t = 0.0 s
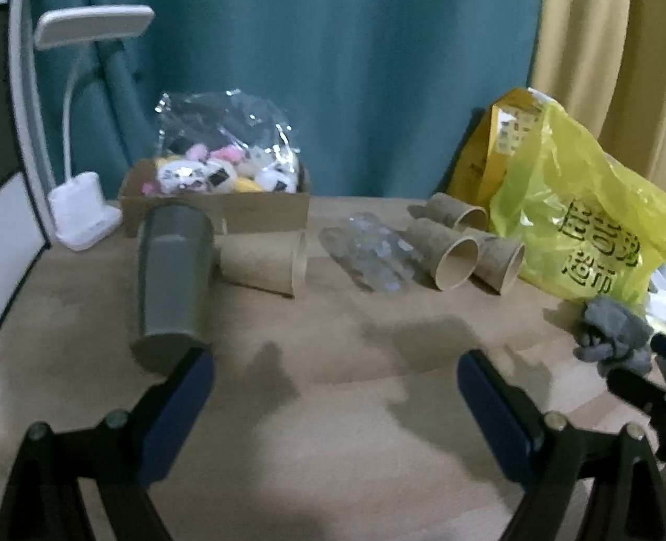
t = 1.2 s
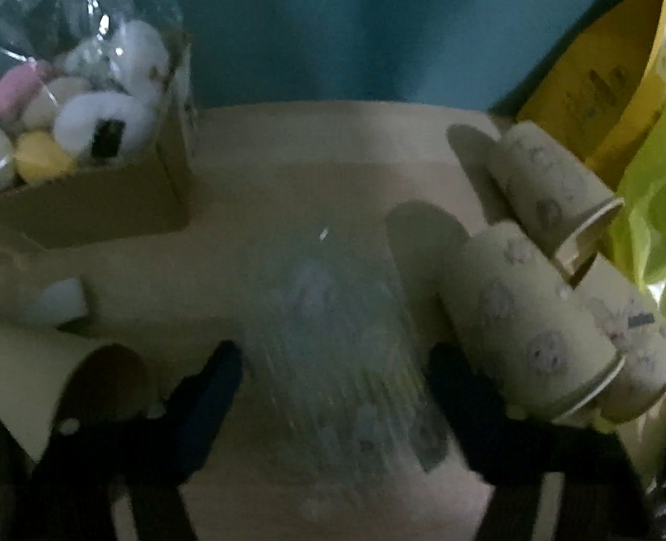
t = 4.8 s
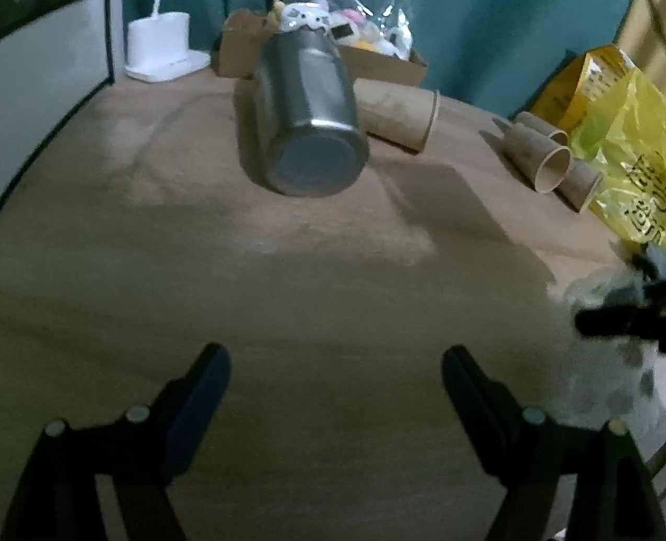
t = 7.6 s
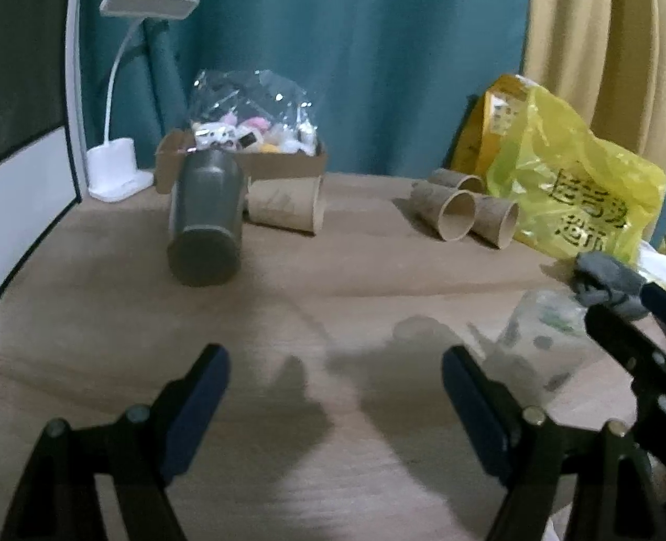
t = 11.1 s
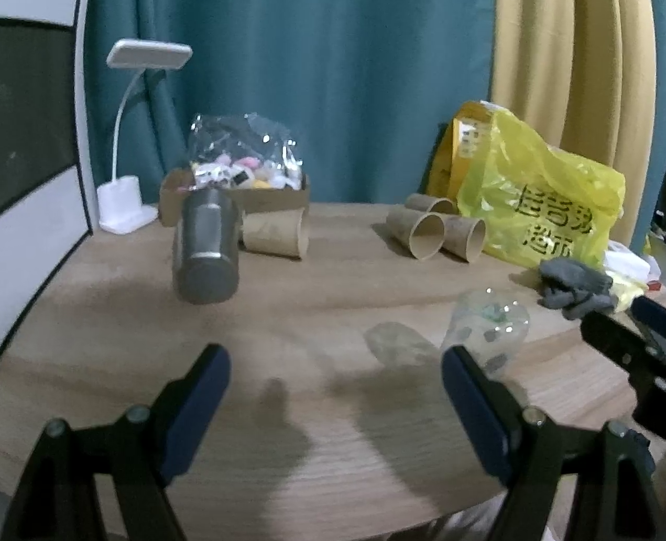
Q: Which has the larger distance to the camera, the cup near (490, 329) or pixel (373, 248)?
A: Pixel (373, 248), by depth.
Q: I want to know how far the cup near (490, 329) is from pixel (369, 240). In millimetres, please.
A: Best guess: 338 mm.
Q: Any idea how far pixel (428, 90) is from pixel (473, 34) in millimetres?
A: About 196 mm.
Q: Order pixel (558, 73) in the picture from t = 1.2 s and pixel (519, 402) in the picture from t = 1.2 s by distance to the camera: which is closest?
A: Pixel (519, 402) in the picture from t = 1.2 s, I think.
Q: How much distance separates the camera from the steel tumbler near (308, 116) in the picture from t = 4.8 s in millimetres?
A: Somewhere near 180 mm.
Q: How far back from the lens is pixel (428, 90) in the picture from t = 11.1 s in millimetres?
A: About 557 mm.
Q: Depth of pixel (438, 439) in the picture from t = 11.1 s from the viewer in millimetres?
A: The camera is 229 mm from pixel (438, 439) in the picture from t = 11.1 s.
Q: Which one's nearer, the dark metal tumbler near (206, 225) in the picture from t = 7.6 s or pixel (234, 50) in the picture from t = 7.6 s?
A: The dark metal tumbler near (206, 225) in the picture from t = 7.6 s is the nearer one.
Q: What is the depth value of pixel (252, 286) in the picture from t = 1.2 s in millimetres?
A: I'd say 160 mm.
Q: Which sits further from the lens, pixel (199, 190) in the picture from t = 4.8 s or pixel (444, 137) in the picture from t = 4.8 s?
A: Pixel (444, 137) in the picture from t = 4.8 s lies farther out.
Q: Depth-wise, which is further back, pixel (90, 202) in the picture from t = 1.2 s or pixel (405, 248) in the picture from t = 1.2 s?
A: Pixel (405, 248) in the picture from t = 1.2 s, I'd say.
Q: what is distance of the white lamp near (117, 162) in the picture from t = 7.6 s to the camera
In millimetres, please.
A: It's about 405 mm away.
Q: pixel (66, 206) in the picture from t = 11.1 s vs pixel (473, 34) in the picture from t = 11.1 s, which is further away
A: Pixel (473, 34) in the picture from t = 11.1 s lies farther out.
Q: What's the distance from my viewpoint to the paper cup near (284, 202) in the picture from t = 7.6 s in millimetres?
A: The depth is 357 mm.
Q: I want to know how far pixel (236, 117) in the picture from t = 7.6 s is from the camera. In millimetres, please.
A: Roughly 426 mm from the viewpoint.
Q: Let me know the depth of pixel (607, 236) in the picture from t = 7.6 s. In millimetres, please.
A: It's about 385 mm away.
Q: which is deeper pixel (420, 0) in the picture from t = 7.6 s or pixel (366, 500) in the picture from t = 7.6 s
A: pixel (420, 0) in the picture from t = 7.6 s
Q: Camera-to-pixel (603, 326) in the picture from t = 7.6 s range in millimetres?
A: Approximately 112 mm.
